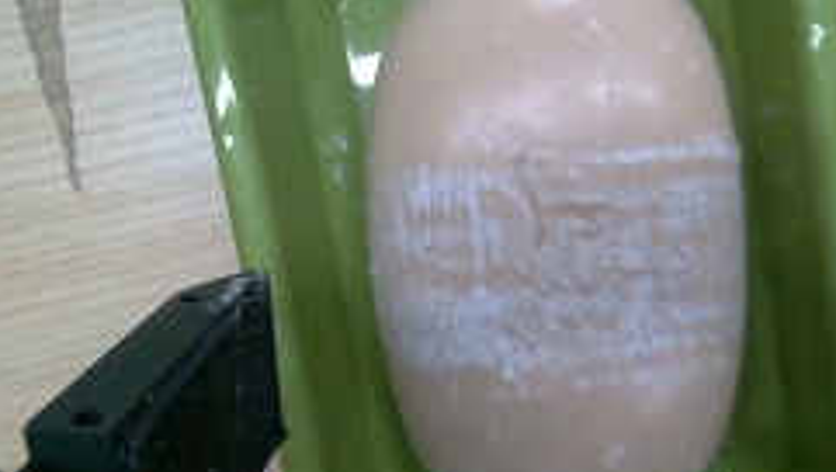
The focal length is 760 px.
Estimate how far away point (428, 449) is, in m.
0.119
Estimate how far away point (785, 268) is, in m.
0.119
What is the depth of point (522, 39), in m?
0.107
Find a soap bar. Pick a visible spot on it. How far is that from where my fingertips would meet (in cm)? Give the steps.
Where the fingertips would meet: at (564, 352), depth ≈ 11.4 cm
Soap bar: at (556, 192), depth ≈ 10.7 cm
Ahead = object depth − fingertip depth = 10.7 − 11.4 = -0.7 cm
Right of the fingertips ≈ -0.2 cm
Down from the fingertips ≈ -2.3 cm
Total distance = √(ahead² + right² + down²) = √((-0.7)² + (-0.2)² + (-2.3)²) = 2.4 cm
